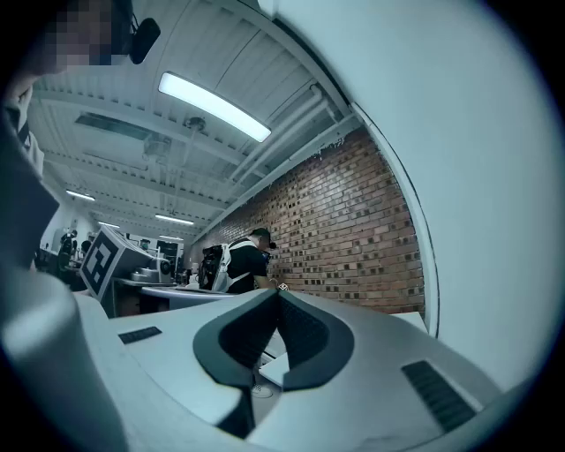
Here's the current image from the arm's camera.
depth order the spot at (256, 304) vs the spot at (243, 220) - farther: spot at (243, 220)
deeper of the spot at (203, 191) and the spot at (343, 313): spot at (203, 191)
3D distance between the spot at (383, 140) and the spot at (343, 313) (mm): 992
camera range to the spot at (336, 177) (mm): 1253
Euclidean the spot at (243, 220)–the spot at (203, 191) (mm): 1368
